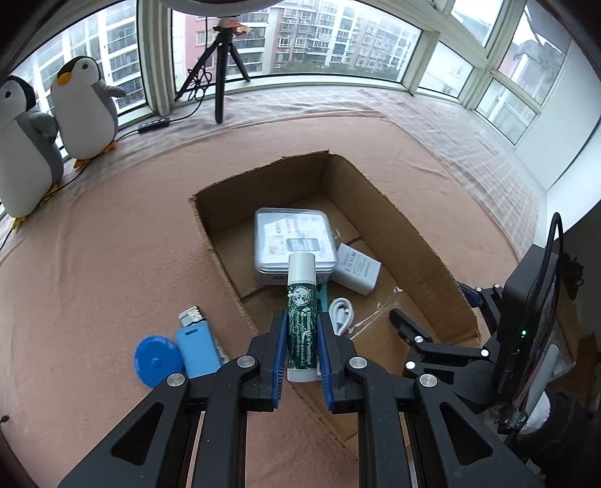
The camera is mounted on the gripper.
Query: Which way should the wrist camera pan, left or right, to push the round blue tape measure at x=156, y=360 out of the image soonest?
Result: right
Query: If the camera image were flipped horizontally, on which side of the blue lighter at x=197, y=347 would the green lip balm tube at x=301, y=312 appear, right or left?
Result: left
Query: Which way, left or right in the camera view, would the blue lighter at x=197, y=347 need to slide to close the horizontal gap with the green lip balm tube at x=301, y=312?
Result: right
